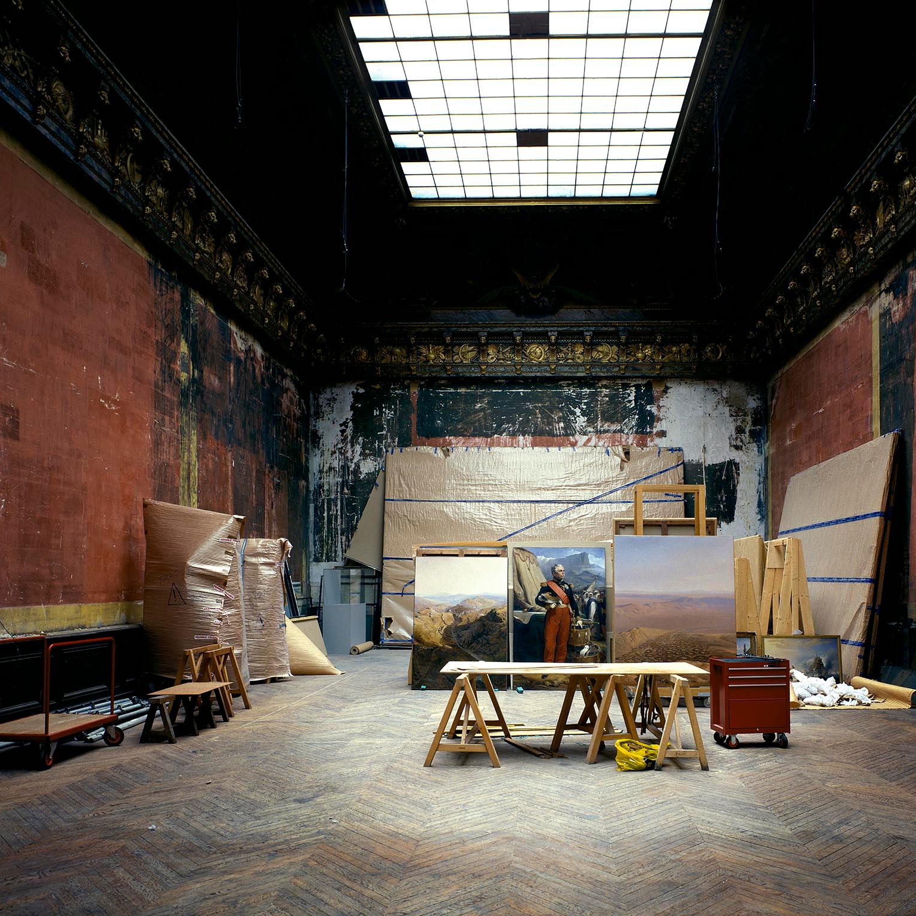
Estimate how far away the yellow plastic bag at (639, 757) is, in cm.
485.2
